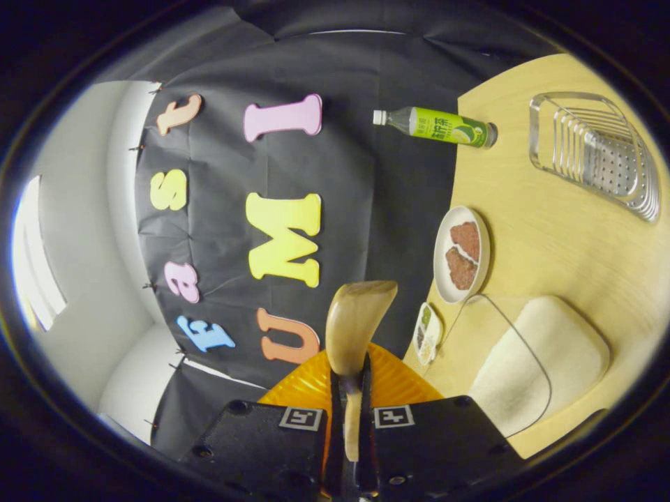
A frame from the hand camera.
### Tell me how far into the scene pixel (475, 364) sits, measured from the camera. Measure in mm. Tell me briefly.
The z-distance from the camera to pixel (475, 364) is 295 mm.

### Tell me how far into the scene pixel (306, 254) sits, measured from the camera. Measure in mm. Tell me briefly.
The z-distance from the camera to pixel (306, 254) is 783 mm.

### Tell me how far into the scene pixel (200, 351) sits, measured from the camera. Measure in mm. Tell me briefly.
The z-distance from the camera to pixel (200, 351) is 1054 mm.

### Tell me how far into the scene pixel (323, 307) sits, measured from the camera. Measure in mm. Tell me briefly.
The z-distance from the camera to pixel (323, 307) is 822 mm.

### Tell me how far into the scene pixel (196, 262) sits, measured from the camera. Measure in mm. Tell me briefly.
The z-distance from the camera to pixel (196, 262) is 885 mm.

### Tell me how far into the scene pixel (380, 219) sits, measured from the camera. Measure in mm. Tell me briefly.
The z-distance from the camera to pixel (380, 219) is 690 mm.

